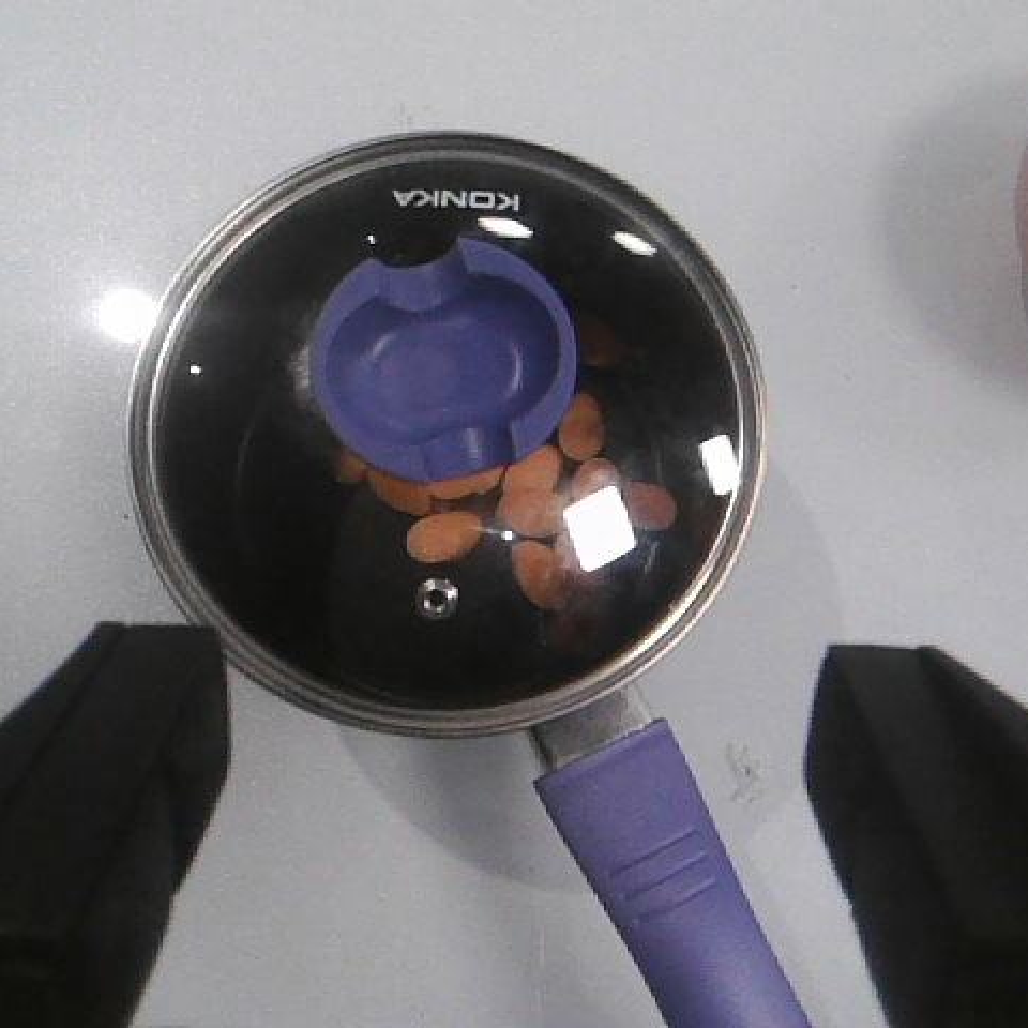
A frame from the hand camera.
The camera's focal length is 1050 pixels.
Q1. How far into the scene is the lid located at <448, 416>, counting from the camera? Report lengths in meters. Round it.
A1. Roughly 0.24 meters.

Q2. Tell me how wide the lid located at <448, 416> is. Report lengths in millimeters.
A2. Probably around 167 millimeters.

